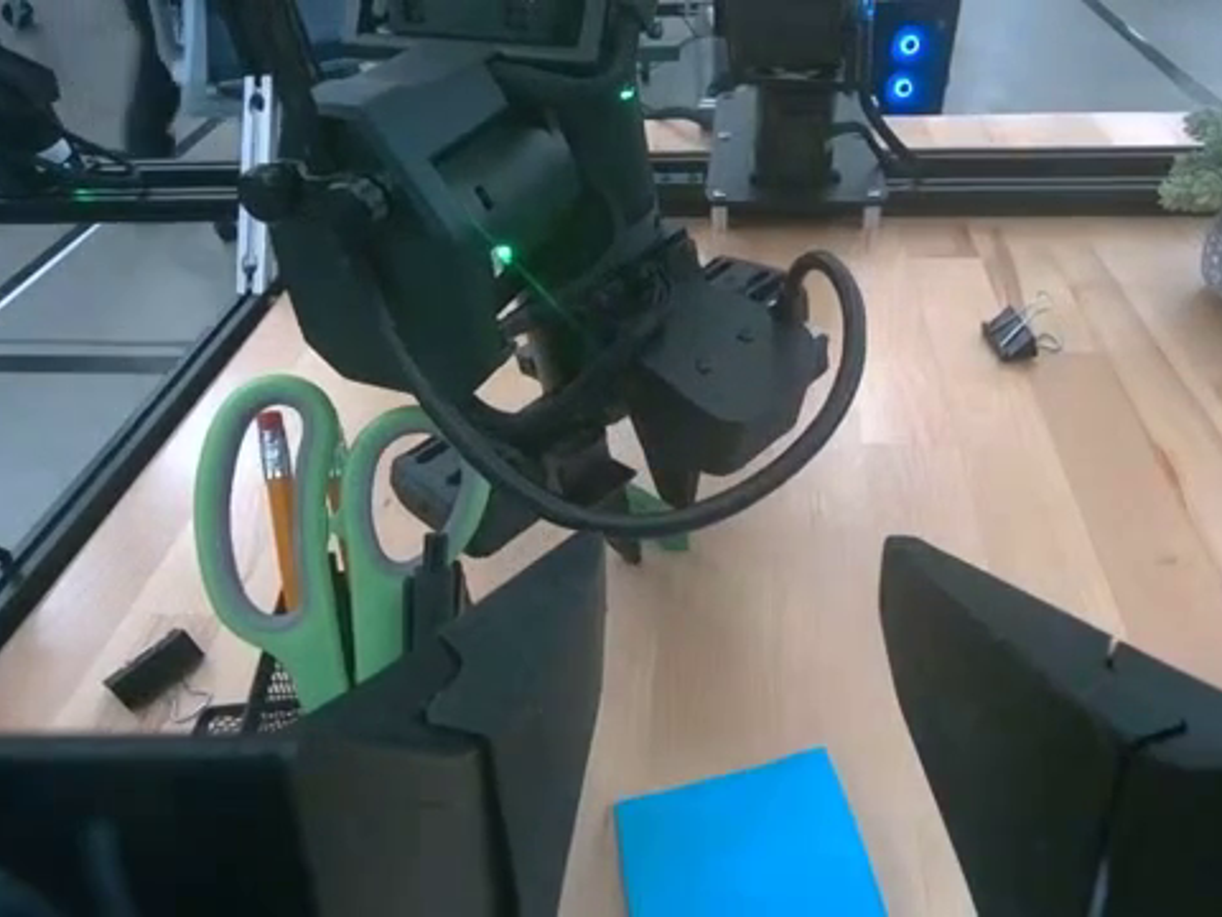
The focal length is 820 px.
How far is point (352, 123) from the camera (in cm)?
18.7
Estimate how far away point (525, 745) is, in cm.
6.9
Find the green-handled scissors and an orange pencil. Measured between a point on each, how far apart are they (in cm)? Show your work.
Green-handled scissors: pixel (299, 635), depth ≈ 21.7 cm
Orange pencil: pixel (288, 551), depth ≈ 22.6 cm
Offset across the image ≈ 2.2 cm
Depth offset = 22.6 - 21.7 = 0.9 cm
Distance = √(offset across the image² + depth offset²) = √(2.2² + 0.9²) = 2.4 cm
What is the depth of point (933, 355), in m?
0.471
